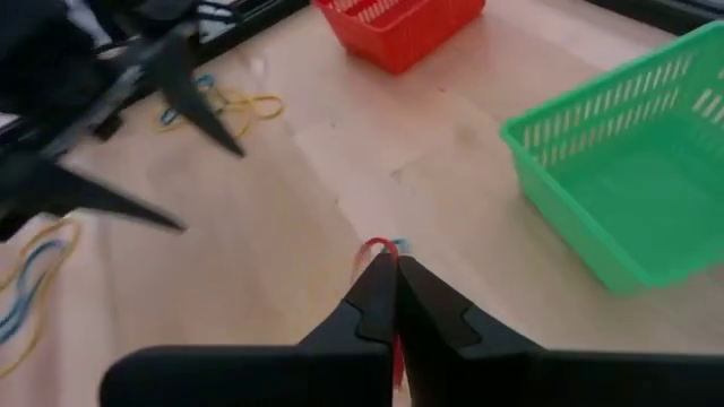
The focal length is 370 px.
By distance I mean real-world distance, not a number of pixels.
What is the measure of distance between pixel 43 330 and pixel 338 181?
0.261m

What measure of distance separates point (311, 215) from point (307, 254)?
3.4 centimetres

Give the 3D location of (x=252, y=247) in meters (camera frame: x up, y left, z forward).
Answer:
(-0.032, 0.085, 0.281)

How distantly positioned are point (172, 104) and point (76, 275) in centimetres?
19.3

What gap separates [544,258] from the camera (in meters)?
0.221

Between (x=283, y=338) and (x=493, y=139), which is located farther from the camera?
(x=493, y=139)

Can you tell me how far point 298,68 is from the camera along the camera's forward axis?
401 millimetres

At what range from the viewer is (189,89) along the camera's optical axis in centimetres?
22.3

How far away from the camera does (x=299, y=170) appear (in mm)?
314

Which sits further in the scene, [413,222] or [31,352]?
[31,352]

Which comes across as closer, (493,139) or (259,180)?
(493,139)

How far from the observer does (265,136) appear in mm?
351

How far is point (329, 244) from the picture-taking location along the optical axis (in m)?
0.265

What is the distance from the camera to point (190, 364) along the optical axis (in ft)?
0.113

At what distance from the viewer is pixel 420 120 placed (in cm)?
31.1

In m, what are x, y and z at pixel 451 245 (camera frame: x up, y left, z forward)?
(-0.027, -0.057, 0.240)

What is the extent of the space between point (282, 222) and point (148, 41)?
0.481 ft

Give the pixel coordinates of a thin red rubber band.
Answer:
(379,248)
